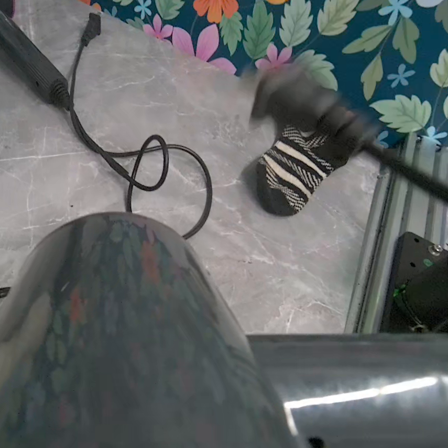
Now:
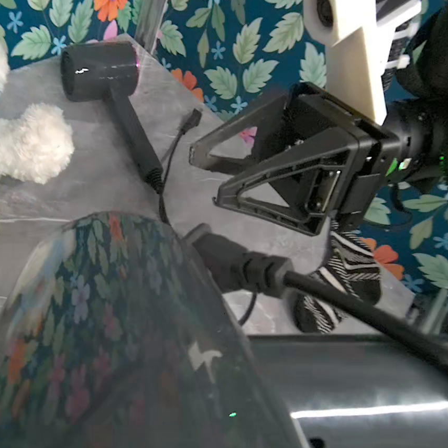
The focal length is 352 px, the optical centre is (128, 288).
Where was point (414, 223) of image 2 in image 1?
[362, 68]
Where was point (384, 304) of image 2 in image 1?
[356, 164]
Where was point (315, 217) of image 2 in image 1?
moved
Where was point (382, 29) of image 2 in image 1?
out of view
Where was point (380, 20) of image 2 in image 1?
out of view
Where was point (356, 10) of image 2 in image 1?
out of view
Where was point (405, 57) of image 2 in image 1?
out of view
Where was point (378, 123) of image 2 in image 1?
out of view
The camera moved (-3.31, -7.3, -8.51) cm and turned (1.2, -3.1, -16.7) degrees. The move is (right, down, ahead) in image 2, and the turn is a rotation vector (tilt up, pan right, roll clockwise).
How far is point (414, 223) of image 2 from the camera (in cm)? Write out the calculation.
In image 1: (362, 68)
Lens distortion: small, but non-square pixels can throw off triangulation
Depth by eye ≈ 58.1 cm
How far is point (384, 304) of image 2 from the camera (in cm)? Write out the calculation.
In image 1: (356, 164)
Lens distortion: small, but non-square pixels can throw off triangulation
Depth by eye ≈ 55.3 cm
